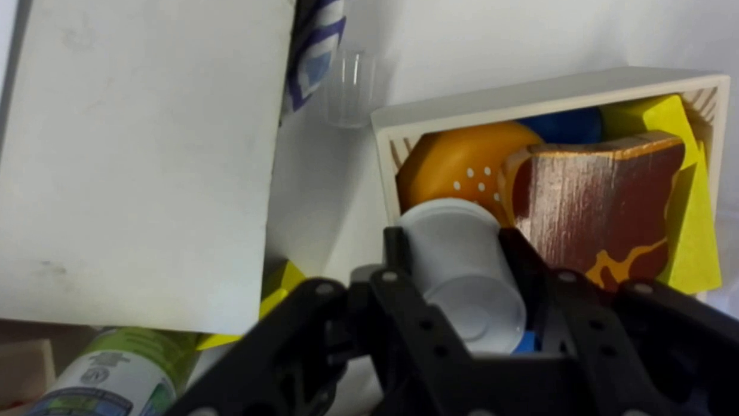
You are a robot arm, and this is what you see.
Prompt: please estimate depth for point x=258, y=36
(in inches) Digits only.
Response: 6.1

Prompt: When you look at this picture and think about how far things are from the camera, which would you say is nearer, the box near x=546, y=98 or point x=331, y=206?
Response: box near x=546, y=98

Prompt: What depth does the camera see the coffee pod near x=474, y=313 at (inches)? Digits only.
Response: 5.3

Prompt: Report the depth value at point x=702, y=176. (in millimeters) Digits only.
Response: 164

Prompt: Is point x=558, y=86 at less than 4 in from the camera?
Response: no

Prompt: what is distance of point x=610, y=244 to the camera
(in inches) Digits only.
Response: 6.5

